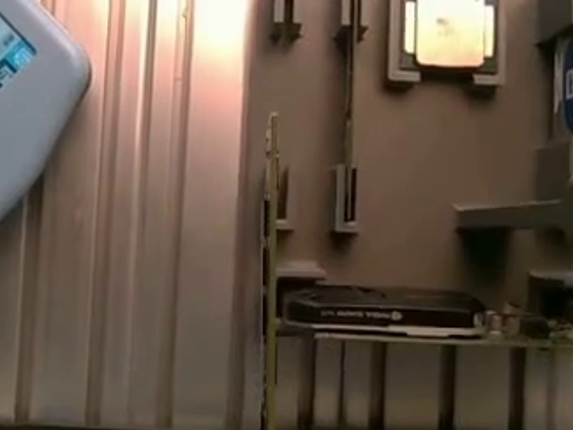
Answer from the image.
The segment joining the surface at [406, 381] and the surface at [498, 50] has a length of 192 mm.
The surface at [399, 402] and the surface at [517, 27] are 224 mm apart.
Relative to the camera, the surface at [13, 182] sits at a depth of 347 mm.
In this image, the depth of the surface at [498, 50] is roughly 390 mm.
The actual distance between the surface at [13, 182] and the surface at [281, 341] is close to 169 mm.
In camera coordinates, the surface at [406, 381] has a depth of 399 mm.
